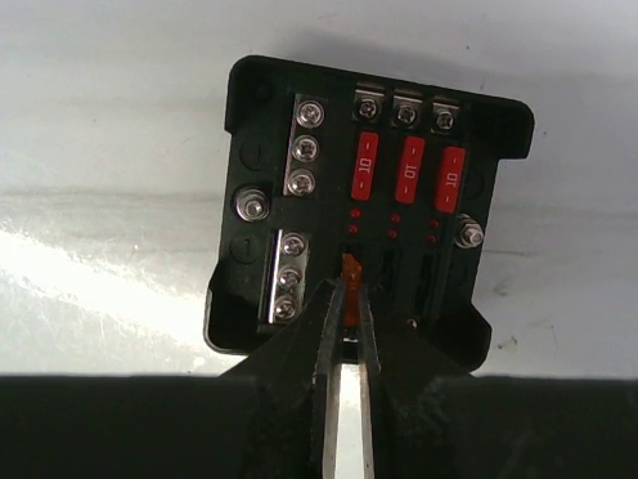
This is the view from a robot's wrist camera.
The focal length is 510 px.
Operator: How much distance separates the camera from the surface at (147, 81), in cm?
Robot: 16.5 cm
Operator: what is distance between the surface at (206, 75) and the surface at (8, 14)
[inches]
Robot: 2.4 in
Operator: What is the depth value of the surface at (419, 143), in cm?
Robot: 14.6 cm
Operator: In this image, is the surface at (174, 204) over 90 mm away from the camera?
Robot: Yes
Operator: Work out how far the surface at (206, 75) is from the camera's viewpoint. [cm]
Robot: 16.5 cm
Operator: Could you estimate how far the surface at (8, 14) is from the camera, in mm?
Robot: 159 mm
